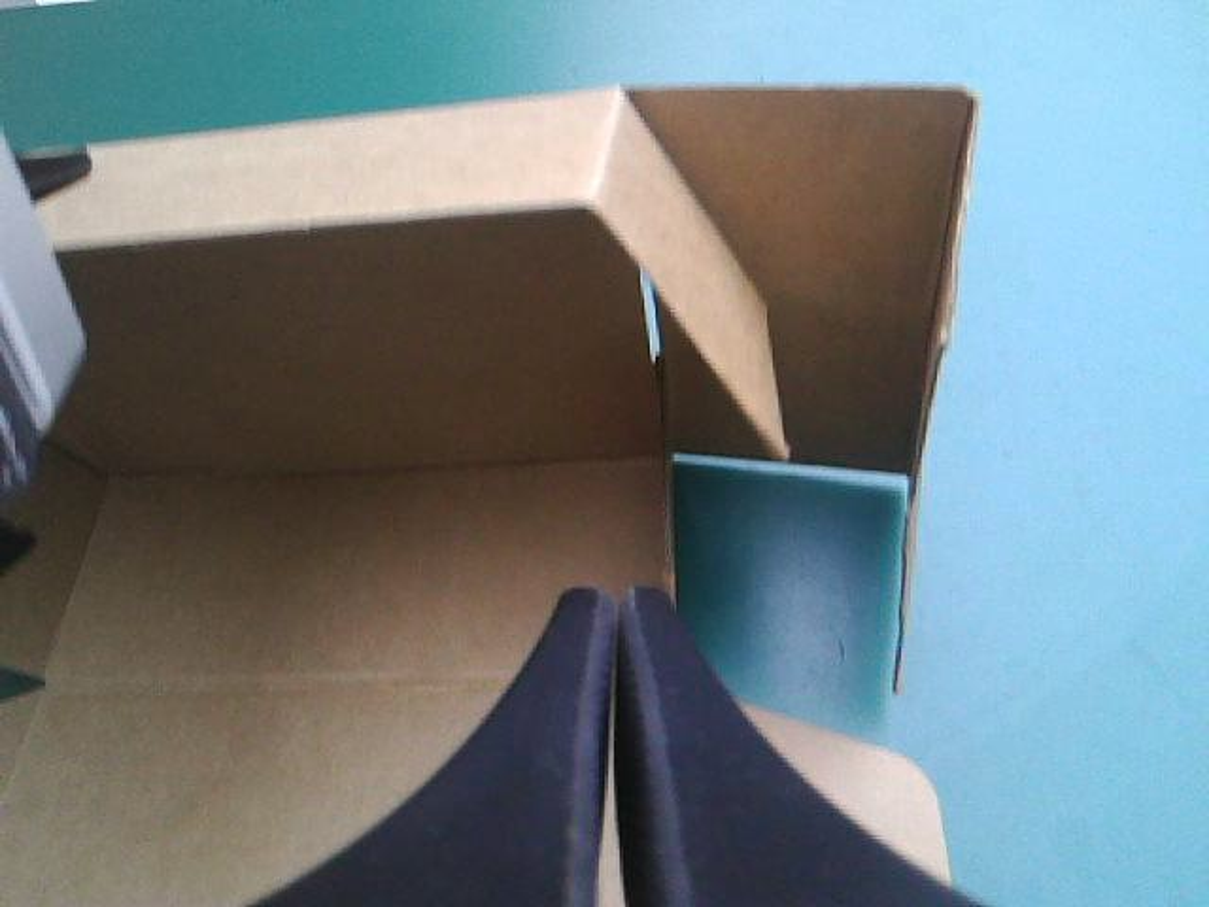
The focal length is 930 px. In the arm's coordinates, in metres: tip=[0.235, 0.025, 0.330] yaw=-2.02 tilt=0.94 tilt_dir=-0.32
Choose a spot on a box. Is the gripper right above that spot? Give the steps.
Box: at (380, 514)
Where the gripper would land: (720, 879)
Offset right in the picture ≈ -0.139 m
Offset up in the picture ≈ 0.142 m
Picture right, in the arm's axes = (cos(yaw), sin(yaw)) = (cos(-2.02), sin(-2.02)) = (-0.434, -0.901)
Picture up, in the arm's axes = (-sin(yaw), cos(yaw)) = (0.901, -0.434)
Move = offset right × picture right + offset up × picture up = -0.139 × (-0.434, -0.901) + 0.142 × (0.901, -0.434) = (0.188, 0.064) m
New position = tip + move = (0.235, 0.025) + (0.188, 0.064) = (0.423, 0.089) m
Distance to move = √(0.188² + 0.064²) = 0.199 m
Lined up (within 0.02 m)? 0.199 ≥ 0.02, so no
